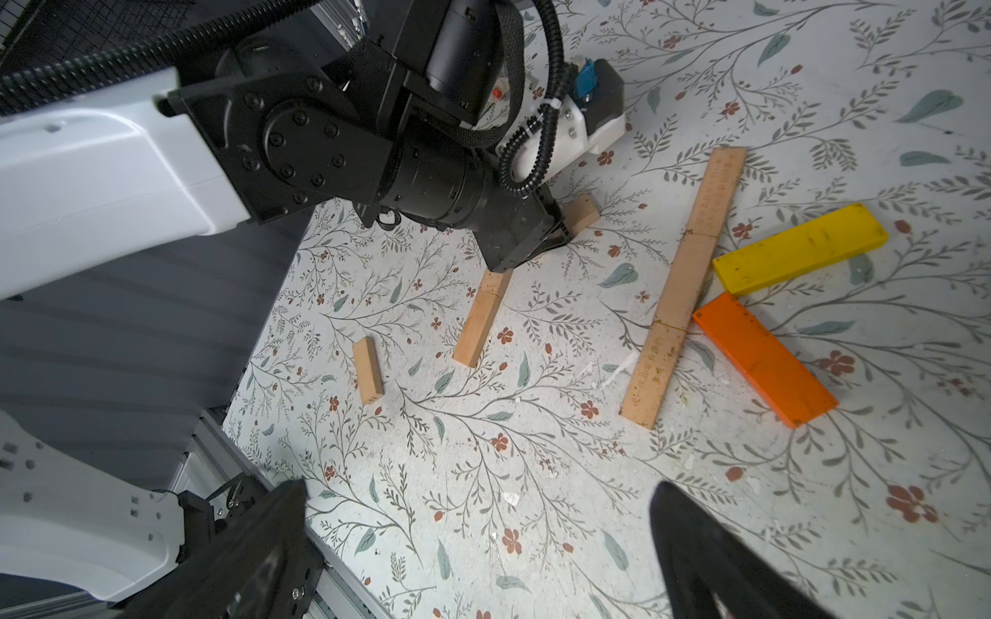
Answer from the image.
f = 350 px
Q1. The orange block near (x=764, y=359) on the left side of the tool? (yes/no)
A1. No.

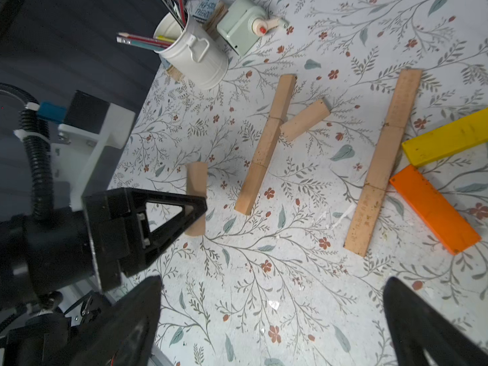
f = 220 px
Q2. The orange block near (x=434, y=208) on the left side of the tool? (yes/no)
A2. No.

